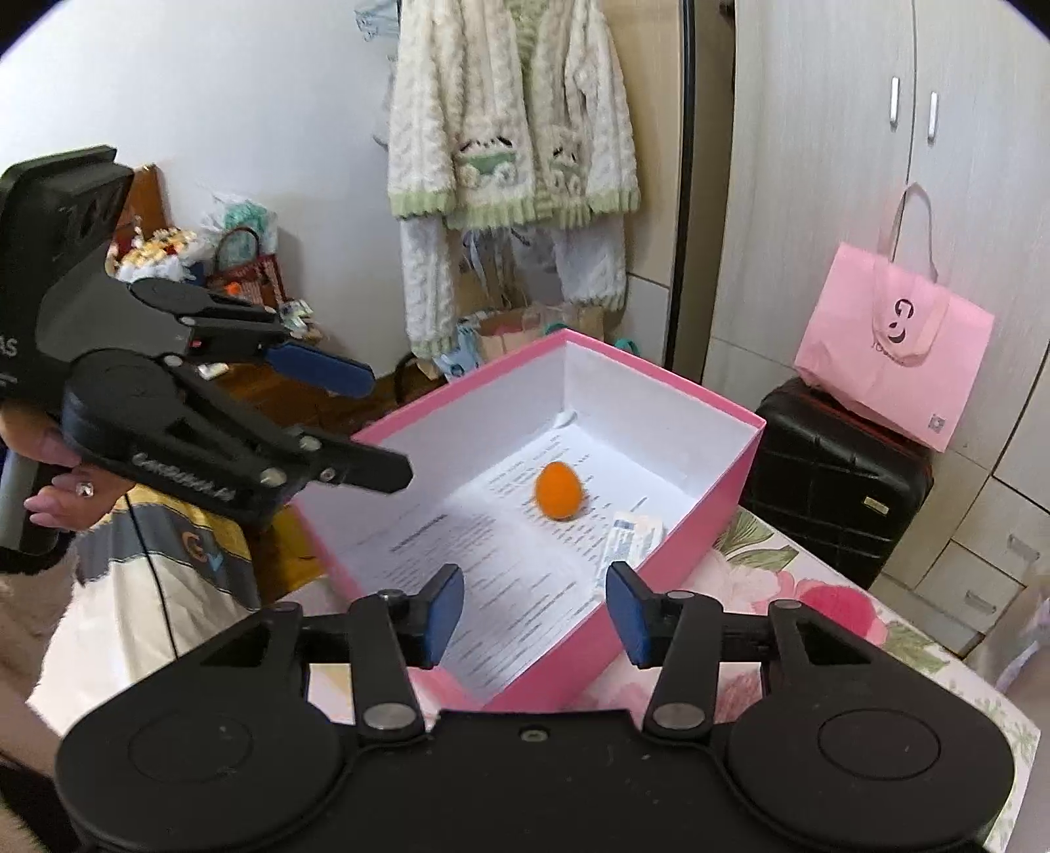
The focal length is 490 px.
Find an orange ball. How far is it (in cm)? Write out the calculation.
Position in the image: (558, 489)
Endpoints: (543, 468), (574, 519)
Size in pixels = sqrt((574 - 543)**2 + (519 - 468)**2) = 60 px
Physical size ~ 5.1 cm
Depth = focal length * physical size / size in pixels = 490 * 5.1 / 60 = 41.6 cm
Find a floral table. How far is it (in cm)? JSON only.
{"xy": [775, 578], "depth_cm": 36.0}
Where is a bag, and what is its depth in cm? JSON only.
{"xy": [892, 334], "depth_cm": 62.7}
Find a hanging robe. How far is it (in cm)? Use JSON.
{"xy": [512, 132], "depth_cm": 79.9}
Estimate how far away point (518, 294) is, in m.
1.596
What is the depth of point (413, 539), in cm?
39.4
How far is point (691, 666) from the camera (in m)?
0.069
